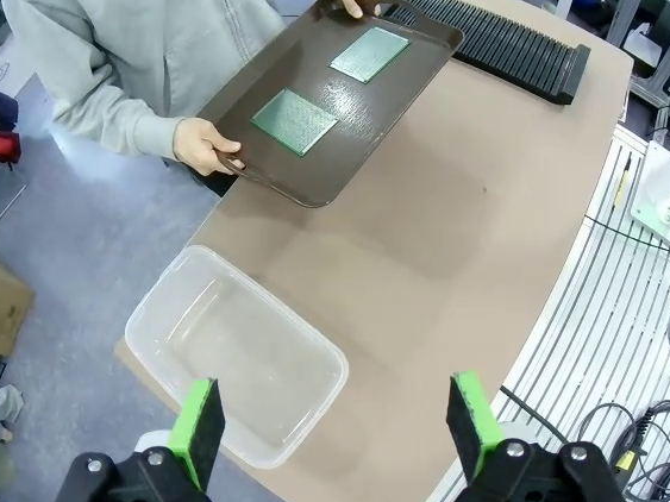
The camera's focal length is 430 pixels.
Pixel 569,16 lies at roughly 193 centimetres from the camera.
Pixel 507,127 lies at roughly 77 centimetres from the camera.
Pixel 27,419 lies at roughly 154 centimetres from the camera.
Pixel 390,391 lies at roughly 64 centimetres from the camera.
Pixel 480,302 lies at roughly 67 centimetres from the camera.
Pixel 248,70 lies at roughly 65 centimetres from the camera.
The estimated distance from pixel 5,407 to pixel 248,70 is 192 centimetres.
